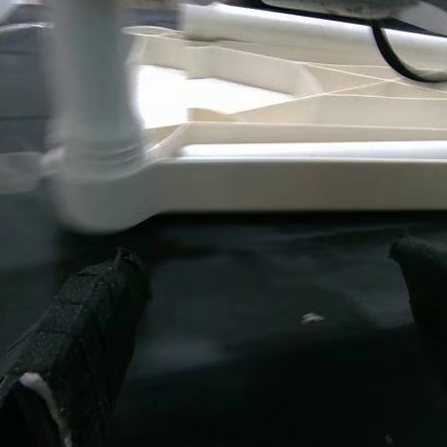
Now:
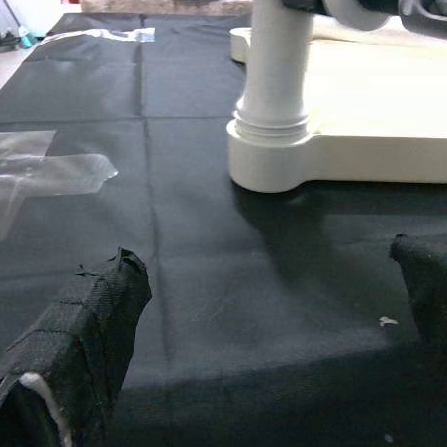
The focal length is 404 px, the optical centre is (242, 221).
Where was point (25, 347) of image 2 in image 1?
on the gripper
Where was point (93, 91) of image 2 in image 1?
[37, 86]
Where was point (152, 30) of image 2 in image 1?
hidden
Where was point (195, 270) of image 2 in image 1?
hidden
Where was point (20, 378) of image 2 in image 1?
on the gripper
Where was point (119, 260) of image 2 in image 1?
on the gripper
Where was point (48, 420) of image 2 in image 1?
on the gripper
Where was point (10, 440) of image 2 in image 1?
on the gripper
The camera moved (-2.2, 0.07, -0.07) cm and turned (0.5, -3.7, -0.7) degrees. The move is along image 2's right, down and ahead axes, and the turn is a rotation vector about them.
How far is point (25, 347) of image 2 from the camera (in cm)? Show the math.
Match in image 1: it moves with the camera, so can't triangulate
Estimated depth ≈ 6.4 cm
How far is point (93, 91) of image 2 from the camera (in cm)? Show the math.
Match in image 1: (37, 86)
Lens distortion: small
Corrected for the turn = (37, 86) rotated by (-0.5, 3.7, 0.7) degrees = (71, 92)
Disparity in x = 71 - 93 = -22 px
Pixels from centre = 71 - 242 = -171 px
Depth = (focal length × move right - pixels from centre × move ahead) / disparity = (404 × (-2.2) - (-171) × (-0.07)) / (-22) = (-888.8 - 11.97) / (-22) = -900.77 / (-22) = 40.9 cm
